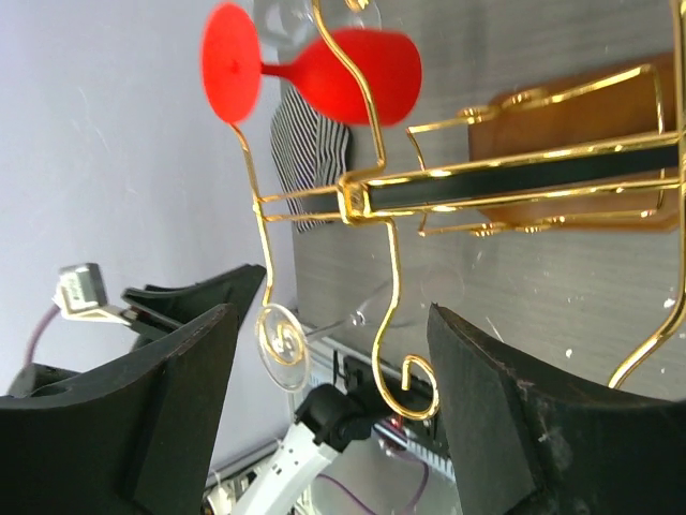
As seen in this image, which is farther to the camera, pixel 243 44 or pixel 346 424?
pixel 346 424

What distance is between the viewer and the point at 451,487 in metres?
0.60

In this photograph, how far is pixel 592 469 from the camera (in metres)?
0.06

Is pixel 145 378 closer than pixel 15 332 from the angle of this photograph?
Yes

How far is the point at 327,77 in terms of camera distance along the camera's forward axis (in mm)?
318

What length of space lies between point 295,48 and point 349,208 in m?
0.37

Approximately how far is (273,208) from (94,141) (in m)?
0.32

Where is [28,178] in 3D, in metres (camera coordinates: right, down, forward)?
(-0.432, -0.117, 0.582)

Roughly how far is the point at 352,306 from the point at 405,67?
1.412ft

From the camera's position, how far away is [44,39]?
0.56 metres

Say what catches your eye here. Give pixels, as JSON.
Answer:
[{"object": "clear wine glass", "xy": [285, 354]}]

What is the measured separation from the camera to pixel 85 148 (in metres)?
0.62

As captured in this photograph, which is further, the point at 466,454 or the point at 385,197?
the point at 385,197

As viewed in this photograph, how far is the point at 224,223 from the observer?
2.554 ft

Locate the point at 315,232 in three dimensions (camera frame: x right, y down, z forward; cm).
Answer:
(-3.8, -5.2, 73.8)

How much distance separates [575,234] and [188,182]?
1.940 feet

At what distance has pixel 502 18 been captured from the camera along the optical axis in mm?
410

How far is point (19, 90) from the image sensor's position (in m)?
0.56
